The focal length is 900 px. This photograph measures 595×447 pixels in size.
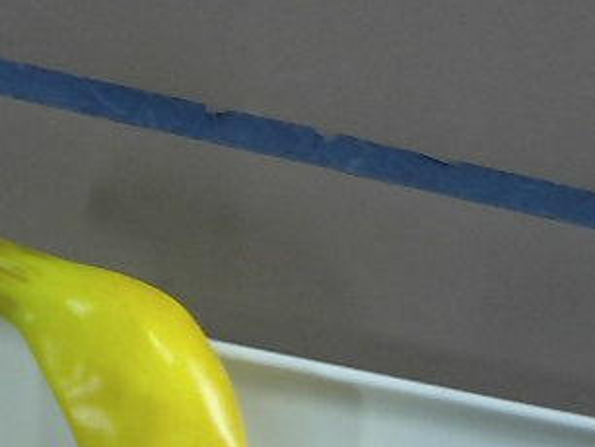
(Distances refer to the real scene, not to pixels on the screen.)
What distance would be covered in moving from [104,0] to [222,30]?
33 mm

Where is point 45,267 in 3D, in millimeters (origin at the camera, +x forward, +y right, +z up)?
(212, -59, -10)

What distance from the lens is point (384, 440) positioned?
0.819ft

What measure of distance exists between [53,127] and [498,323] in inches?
5.23

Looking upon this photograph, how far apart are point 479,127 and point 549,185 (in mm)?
25

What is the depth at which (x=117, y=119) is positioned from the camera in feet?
0.800

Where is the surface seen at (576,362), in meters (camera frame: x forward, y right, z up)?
(0.254, 0.076, -0.038)

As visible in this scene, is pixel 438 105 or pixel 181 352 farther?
pixel 438 105

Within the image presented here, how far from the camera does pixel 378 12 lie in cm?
24.7

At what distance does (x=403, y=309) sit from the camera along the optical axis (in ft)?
0.821

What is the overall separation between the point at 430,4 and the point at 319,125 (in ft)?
0.148

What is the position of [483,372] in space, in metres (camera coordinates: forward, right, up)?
(0.252, 0.051, -0.040)

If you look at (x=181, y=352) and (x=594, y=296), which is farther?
(x=594, y=296)

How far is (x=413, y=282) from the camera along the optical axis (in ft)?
0.821

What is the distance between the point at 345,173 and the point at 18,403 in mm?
108

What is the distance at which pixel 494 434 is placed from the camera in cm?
25.1

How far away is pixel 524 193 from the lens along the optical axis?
251 millimetres

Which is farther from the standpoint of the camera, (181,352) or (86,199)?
(86,199)

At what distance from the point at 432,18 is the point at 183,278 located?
0.324ft

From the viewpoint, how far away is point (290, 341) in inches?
9.80

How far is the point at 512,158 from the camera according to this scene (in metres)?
0.250
